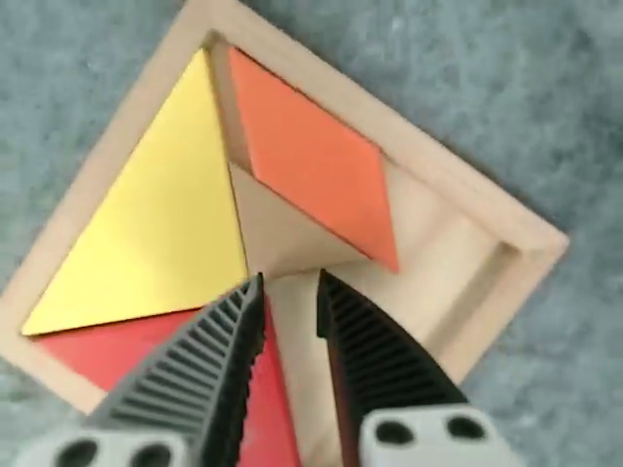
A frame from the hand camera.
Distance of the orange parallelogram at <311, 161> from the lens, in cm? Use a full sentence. The range from the camera to the orange parallelogram at <311, 161> is 11.5 centimeters.
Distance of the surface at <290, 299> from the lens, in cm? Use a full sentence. The range from the camera to the surface at <290, 299> is 12.2 centimeters.
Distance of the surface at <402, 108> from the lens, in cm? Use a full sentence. The range from the camera to the surface at <402, 108> is 11.5 centimeters.
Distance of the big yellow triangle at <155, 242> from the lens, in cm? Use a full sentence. The range from the camera to the big yellow triangle at <155, 242> is 11.9 centimeters.
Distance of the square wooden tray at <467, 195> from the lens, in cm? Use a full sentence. The range from the camera to the square wooden tray at <467, 195> is 11.3 centimeters.
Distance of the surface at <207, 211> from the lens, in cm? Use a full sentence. The range from the camera to the surface at <207, 211> is 11.7 centimeters.
